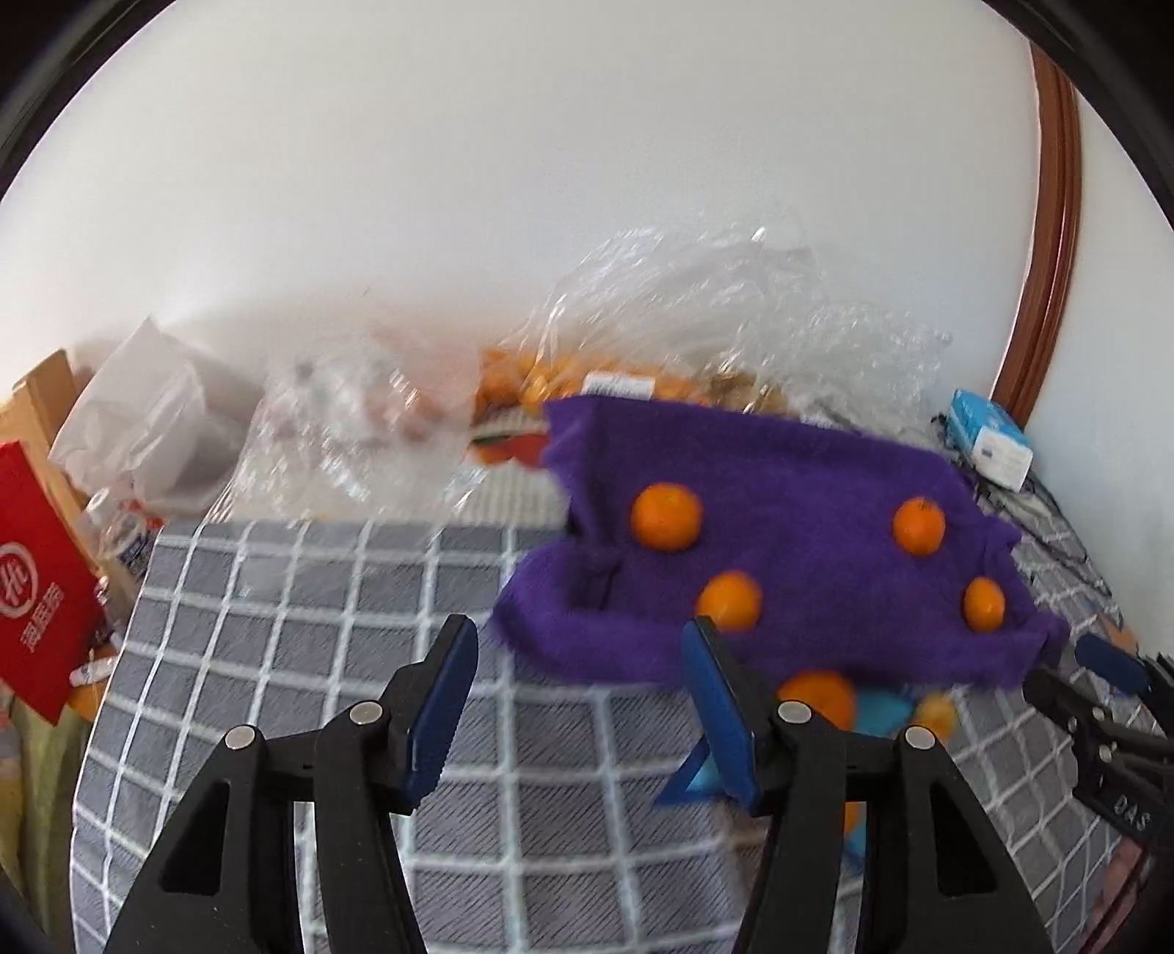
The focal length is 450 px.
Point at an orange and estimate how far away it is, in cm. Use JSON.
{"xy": [666, 511], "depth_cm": 24.1}
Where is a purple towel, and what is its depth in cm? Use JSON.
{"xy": [800, 505], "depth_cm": 29.3}
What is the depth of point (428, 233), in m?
0.35
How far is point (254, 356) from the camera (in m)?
0.40
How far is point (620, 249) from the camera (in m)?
0.33
